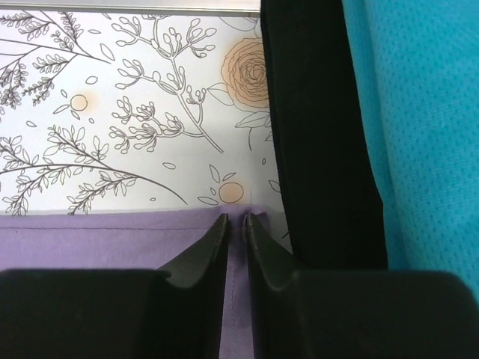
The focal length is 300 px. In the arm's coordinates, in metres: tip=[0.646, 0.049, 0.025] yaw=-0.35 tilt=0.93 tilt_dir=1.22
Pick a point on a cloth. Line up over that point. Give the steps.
Cloth: pixel (415, 48)
Where the gripper would land: (237, 219)
Error right in the picture ≈ 0.040 m
Error up in the picture ≈ 0.044 m
Picture right, in the arm's axes = (cos(yaw), sin(yaw)) = (cos(-0.35), sin(-0.35)) = (0.939, -0.343)
Picture up, in the arm's axes = (-sin(yaw), cos(yaw)) = (0.343, 0.939)
Move = error right × picture right + error up × picture up = 0.040 × (0.939, -0.343) + 0.044 × (0.343, 0.939) = (0.053, 0.028) m
Target = tip + move = (0.646, 0.049) + (0.053, 0.028) = (0.699, 0.077) m
Length of the move = √(0.053² + 0.028²) = 0.060 m
Lined up to begin with (within 0.02 m)? 0.060 ≥ 0.02, so no
